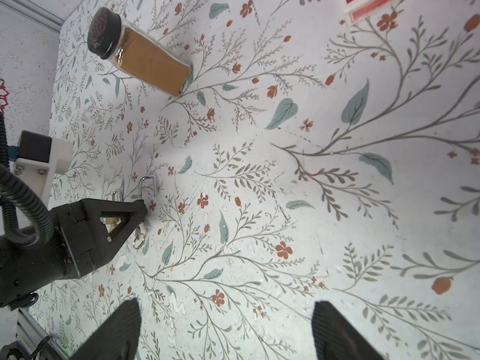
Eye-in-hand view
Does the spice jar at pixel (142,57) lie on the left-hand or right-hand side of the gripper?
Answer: Left, no doubt.
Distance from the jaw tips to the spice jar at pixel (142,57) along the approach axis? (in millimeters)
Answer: 222 mm in the pointing direction.
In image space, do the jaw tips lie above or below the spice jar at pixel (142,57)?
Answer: The jaw tips appear below the spice jar at pixel (142,57) in the photo.
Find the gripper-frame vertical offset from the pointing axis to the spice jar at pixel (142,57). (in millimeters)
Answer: The gripper should go 81 mm up.
